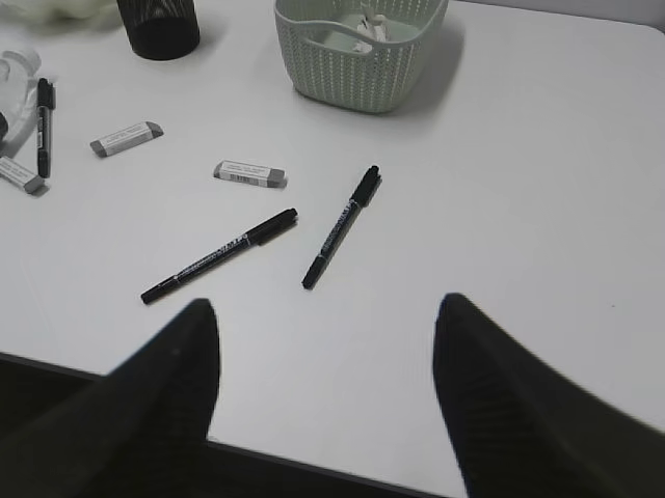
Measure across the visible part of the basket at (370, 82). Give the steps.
True size ≈ 13.9 cm
Opposite edges: (283, 56), (428, 56)
Size in the image = 428 - 283 = 145 px
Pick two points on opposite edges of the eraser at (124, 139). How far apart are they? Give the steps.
True size ≈ 6.1 cm
Opposite edges: (95, 151), (158, 126)
Size in the image = √((158 - 95)² + (151 - 126)²) = 68 px
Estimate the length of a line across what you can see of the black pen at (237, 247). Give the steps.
True size ≈ 13.6 cm
Opposite edges: (143, 300), (297, 214)
Size in the image = √((297 - 143)² + (300 - 214)²) = 176 px
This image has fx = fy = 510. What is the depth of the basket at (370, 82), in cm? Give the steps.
Distance from the camera = focal length · true size / size in the image = 510 · 13.9 / 145 = 48.9 cm
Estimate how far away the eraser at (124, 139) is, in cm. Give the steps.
Distance from the camera = focal length · true size / size in the image = 510 · 6.1 / 68 = 45.8 cm
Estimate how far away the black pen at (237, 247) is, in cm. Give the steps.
Distance from the camera = focal length · true size / size in the image = 510 · 13.6 / 176 = 39.4 cm
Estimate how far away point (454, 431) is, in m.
0.11
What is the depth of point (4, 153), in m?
0.47
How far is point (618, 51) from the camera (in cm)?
58.8
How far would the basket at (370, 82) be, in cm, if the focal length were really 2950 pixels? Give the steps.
Distance from the camera = focal length · true size / size in the image = 2950 · 13.9 / 145 = 282.8 cm
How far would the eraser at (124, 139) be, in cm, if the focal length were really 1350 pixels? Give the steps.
Distance from the camera = focal length · true size / size in the image = 1350 · 6.1 / 68 = 121.1 cm
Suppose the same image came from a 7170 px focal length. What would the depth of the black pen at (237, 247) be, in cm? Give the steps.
Distance from the camera = focal length · true size / size in the image = 7170 · 13.6 / 176 = 554.0 cm
